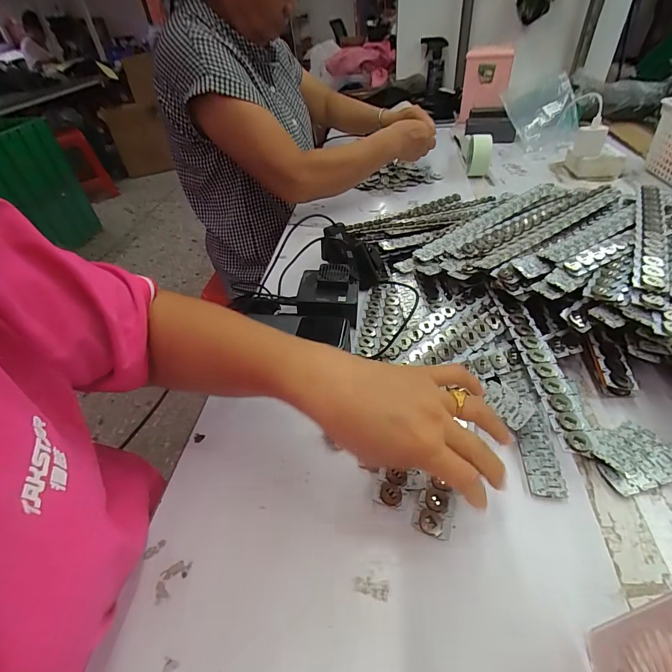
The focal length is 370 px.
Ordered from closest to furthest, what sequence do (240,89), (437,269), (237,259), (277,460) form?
(277,460)
(437,269)
(240,89)
(237,259)

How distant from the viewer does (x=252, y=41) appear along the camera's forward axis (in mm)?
707

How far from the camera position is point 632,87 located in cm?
102.3

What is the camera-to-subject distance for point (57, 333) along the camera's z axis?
0.237 m

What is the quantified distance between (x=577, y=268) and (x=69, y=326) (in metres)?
0.472

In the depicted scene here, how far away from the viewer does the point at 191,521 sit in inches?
12.59

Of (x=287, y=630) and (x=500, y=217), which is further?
(x=500, y=217)

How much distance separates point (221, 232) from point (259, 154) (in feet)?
0.784

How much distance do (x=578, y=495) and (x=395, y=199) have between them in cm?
63.4

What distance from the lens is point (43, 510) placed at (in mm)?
186

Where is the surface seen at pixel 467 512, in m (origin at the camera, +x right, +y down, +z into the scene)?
(0.109, 0.146, 0.306)

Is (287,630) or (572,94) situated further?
(572,94)

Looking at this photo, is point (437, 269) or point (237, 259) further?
point (237, 259)

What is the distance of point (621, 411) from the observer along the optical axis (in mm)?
365

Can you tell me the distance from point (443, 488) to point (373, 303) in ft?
0.844

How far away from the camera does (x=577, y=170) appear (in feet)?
2.599

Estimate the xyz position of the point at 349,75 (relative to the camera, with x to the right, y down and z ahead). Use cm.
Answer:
(5.2, -97.6, 137.8)

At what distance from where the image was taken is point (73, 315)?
24.8 cm

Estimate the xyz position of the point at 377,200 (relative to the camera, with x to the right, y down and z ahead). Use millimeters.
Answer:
(87, -284, 775)

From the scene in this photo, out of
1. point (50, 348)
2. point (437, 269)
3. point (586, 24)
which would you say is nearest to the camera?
point (50, 348)

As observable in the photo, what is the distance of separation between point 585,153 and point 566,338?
601 mm

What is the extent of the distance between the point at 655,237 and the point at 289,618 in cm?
52.0

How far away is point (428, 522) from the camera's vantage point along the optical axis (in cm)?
29.9
